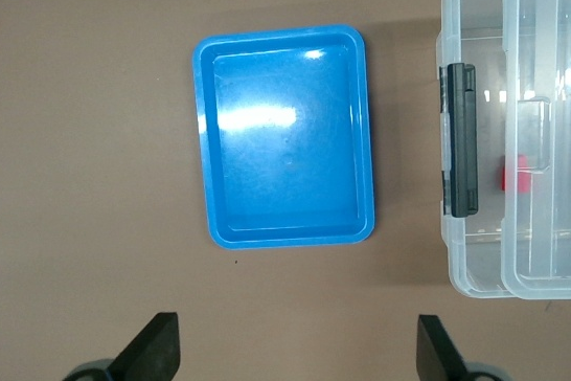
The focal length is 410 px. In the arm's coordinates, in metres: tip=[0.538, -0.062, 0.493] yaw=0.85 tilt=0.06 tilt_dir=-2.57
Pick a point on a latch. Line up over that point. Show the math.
Latch: pixel (462, 139)
Going straight down, the gripper lands at: (334, 201)
Offset right in the image ≈ 0.155 m
Offset up in the image ≈ 0.091 m
Image right, in the arm's axes = (cos(yaw), sin(yaw)) = (cos(0.85), sin(0.85)) = (0.660, 0.751)
Image up, in the arm's axes = (-sin(yaw), cos(yaw)) = (-0.751, 0.660)
Move = offset right * image right + offset up * image up = 0.155 * (0.660, 0.751) + 0.091 * (-0.751, 0.660) = (0.034, 0.176) m
Goal = tip + move = (0.538, -0.062) + (0.034, 0.176) = (0.572, 0.114) m
Length of the move = sqrt(0.034^2 + 0.176^2) = 0.179 m
Already lined up (within 0.02 m)? 0.179 >= 0.02, so no
